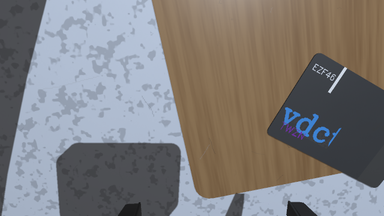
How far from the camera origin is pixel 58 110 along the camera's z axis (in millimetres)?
133

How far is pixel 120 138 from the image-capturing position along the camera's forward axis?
139 mm

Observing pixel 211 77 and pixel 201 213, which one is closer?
pixel 211 77

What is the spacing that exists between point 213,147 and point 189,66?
1.98 inches

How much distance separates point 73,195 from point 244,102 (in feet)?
0.399

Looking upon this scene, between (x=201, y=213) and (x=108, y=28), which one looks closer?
(x=108, y=28)

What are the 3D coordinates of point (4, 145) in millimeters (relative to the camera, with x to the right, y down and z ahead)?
(-111, 22, 138)

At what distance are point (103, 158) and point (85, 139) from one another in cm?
1.5

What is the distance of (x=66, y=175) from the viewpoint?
0.144 m

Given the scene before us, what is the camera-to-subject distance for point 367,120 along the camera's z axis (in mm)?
140

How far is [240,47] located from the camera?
0.127 m

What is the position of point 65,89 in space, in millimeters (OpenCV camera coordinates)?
(-71, -10, 131)

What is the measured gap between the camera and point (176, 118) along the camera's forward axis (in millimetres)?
137

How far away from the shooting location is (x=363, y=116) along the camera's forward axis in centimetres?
13.9

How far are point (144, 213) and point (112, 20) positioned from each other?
0.119 meters

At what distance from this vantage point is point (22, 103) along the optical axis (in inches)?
5.19
